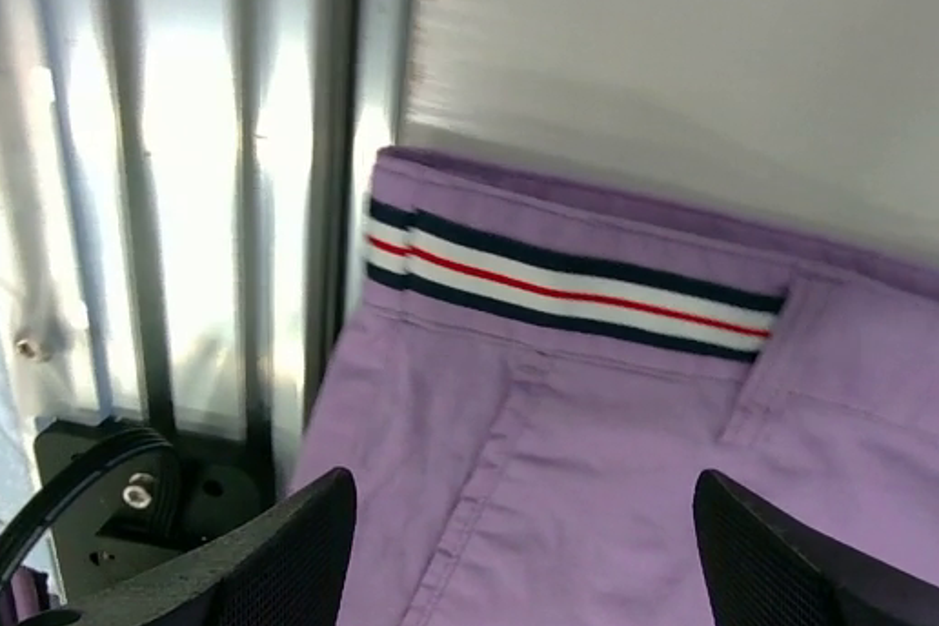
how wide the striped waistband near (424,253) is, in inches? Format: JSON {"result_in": 0.8}
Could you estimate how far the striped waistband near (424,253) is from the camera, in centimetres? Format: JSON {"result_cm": 16.9}
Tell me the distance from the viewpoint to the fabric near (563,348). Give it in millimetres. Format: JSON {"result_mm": 182}
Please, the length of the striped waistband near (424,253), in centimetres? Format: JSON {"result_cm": 10.0}
